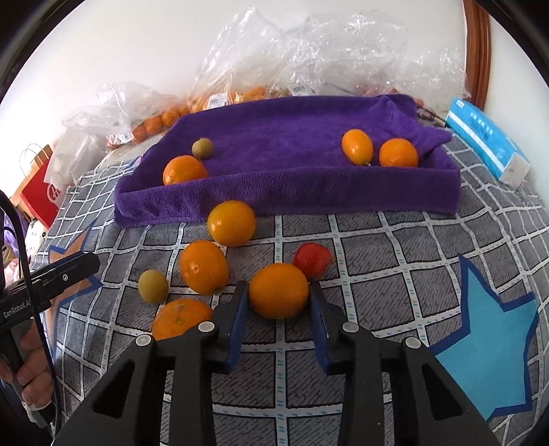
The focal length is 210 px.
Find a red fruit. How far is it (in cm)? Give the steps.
Pixel: (313, 257)
Opposite edges: (297, 249), (325, 269)
Apparent size = sqrt((325 - 297)**2 + (269 - 249)**2) = 34 px
Physical size ~ 2.0 cm
Distance from the camera = focal length * physical size / apparent size = 210 * 2.0 / 34 = 12.4 cm
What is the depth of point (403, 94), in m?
0.243
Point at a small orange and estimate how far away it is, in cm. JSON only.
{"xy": [202, 263], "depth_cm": 12.1}
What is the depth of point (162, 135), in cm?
34.0
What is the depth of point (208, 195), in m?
0.155
